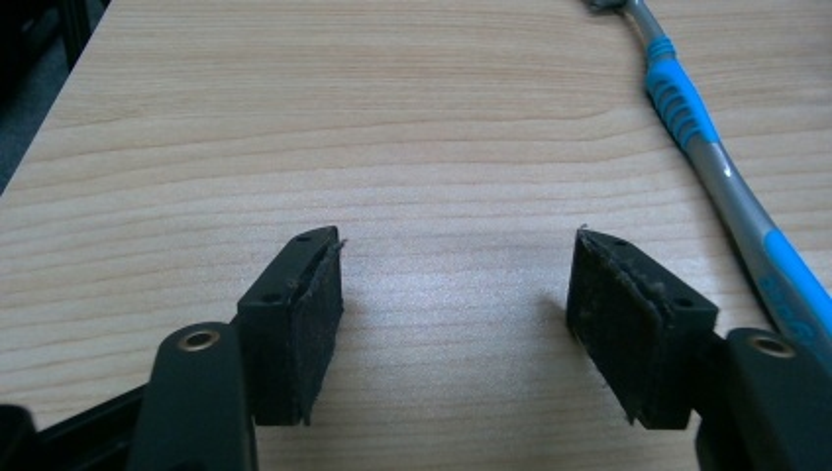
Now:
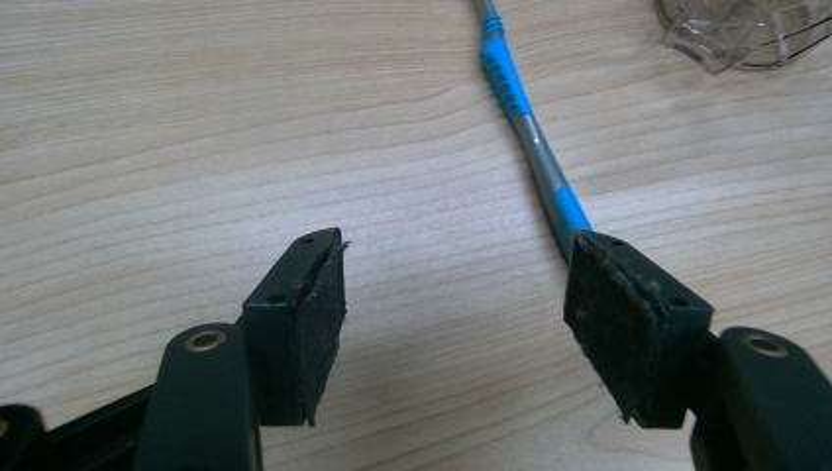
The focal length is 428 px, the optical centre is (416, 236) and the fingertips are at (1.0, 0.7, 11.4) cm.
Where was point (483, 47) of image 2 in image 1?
[649, 71]
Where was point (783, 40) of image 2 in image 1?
out of view
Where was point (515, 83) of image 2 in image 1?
[697, 106]
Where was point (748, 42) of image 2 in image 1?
out of view
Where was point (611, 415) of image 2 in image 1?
out of view
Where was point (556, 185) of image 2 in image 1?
[761, 230]
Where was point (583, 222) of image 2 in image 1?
[811, 280]
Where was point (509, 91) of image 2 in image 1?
[689, 115]
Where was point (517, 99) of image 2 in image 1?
[700, 124]
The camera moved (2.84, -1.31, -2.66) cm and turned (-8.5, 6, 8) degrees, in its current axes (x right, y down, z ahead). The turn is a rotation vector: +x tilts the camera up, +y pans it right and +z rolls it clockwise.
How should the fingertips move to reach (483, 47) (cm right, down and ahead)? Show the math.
Same point in image 1: (649, 71)
Lens distortion: small
Corrected for the turn = (649, 71) rotated by (8.5, -6, -8) degrees = (579, -26)
Shift in x = 579 - 483 = 96 px
Pixels from centre = 579 - 416 = 163 px
Depth = (focal length * move right - pixels from centre * move ahead) / shift = (428 * 2.84 - 163 * (-2.66)) / 96 = (1215.52 - (-433.58)) / 96 = 1649.1 / 96 = 17.2 cm
Right of the camera = (x - centre x) * depth / focal length = (483 - 416) * 17.2 / 428 = 2.7 cm
Down from the camera = (y - centre y) * depth / focal length = (47 - 236) * 17.2 / 428 = -7.6 cm
From the fingertips = (right, down, depth) - fingertips = (2.7, -7.6, 17.2) - (1.0, 0.7, 11.4) = (1.7, -8.3, 5.8) cm
Between the fingers? no
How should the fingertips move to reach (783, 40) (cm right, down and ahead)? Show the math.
Same point in image 1: out of view, so can't triangulate
Depth by eye ≈ 16.6 cm
Right of the camera ≈ 14.4 cm
Down from the camera ≈ -7.7 cm
From the fingertips = (right, down, depth) - fingertips = (14.4, -7.7, 16.6) - (1.0, 0.7, 11.4) = (13.4, -8.4, 5.2) cm
Between the fingers? no
